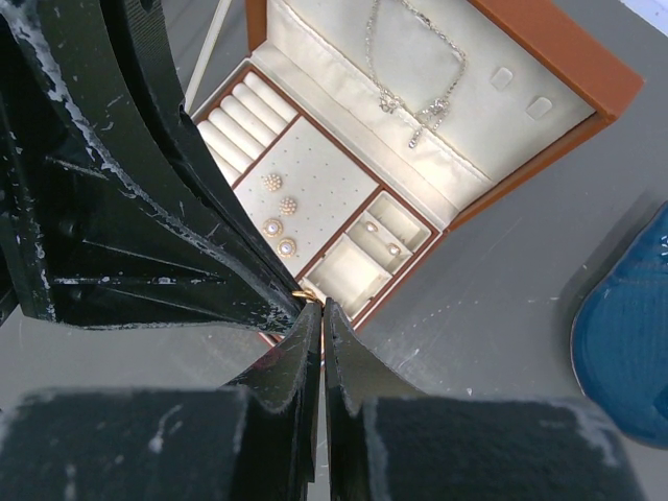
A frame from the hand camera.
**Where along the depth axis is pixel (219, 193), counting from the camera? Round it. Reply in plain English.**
In camera coordinates, pixel (219, 193) has a depth of 12 cm.

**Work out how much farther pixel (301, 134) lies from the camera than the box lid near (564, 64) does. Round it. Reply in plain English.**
The range offset of pixel (301, 134) beyond the box lid near (564, 64) is 16 cm.

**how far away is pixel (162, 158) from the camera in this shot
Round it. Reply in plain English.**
Measured from the camera, pixel (162, 158) is 10 cm away.

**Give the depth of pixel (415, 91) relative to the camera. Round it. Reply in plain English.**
The camera is separated from pixel (415, 91) by 27 cm.

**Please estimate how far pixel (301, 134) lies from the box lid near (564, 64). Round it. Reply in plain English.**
The direct distance between pixel (301, 134) and the box lid near (564, 64) works out to 21 cm.

